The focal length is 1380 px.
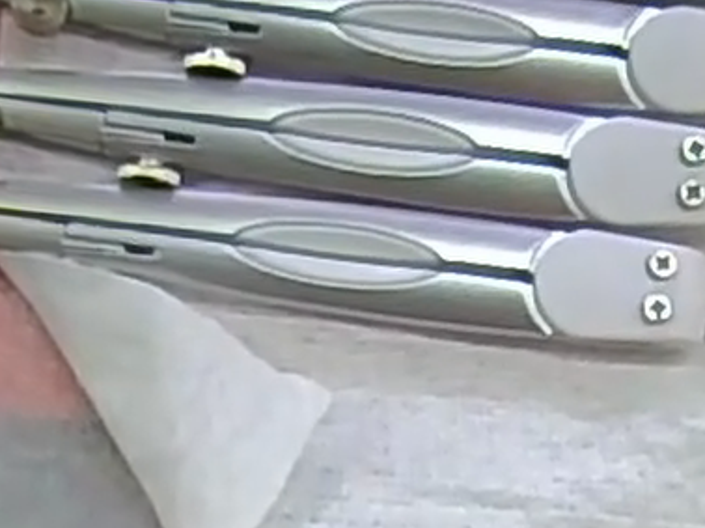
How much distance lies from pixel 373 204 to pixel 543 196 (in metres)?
0.023

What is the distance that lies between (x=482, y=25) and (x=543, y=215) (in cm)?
2.7

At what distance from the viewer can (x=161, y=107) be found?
18.6 cm

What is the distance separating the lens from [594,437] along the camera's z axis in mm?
180

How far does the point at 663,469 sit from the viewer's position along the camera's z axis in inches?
6.95

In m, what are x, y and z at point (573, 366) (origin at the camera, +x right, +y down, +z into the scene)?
(0.030, 0.014, 0.185)

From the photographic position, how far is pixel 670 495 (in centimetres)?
17.6

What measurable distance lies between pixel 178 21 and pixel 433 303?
5.0 cm

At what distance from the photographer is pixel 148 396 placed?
0.560ft

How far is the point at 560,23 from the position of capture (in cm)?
18.7

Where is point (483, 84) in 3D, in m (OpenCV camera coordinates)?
(0.018, -0.024, 0.187)

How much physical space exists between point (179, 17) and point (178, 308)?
0.131ft

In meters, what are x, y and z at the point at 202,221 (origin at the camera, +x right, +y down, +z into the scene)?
(-0.019, -0.006, 0.184)

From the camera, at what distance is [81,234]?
0.603 ft

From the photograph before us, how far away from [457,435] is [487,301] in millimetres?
18

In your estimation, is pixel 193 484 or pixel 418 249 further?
pixel 418 249

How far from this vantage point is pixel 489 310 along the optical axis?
182mm

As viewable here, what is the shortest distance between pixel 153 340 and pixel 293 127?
34 millimetres

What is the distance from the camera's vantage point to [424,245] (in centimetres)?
18.4

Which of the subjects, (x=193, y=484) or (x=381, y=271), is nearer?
(x=193, y=484)
